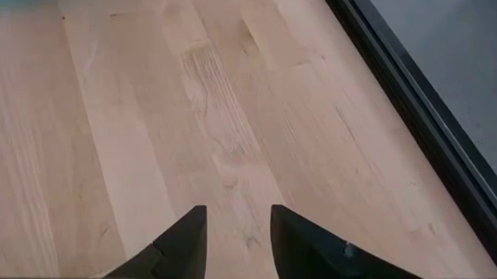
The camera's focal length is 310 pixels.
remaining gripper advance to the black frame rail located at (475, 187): 153 millimetres.
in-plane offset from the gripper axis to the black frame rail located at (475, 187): Right 231 millimetres, down 59 millimetres.
